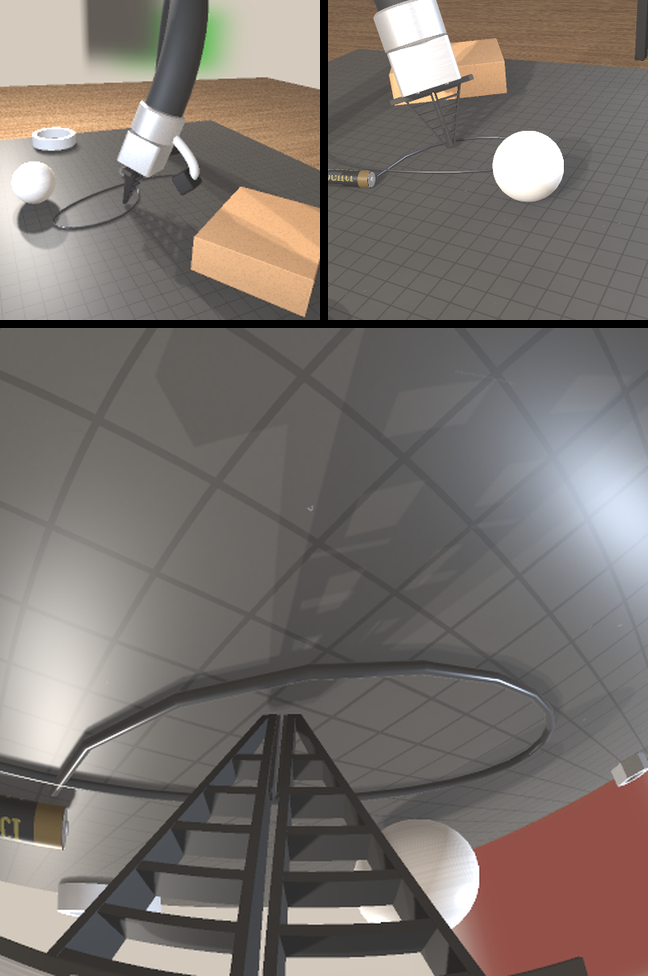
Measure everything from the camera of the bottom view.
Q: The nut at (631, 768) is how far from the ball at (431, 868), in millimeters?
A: 183 millimeters.
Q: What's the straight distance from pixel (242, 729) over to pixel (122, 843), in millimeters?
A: 131 millimeters.
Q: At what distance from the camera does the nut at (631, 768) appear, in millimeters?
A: 234 millimeters.
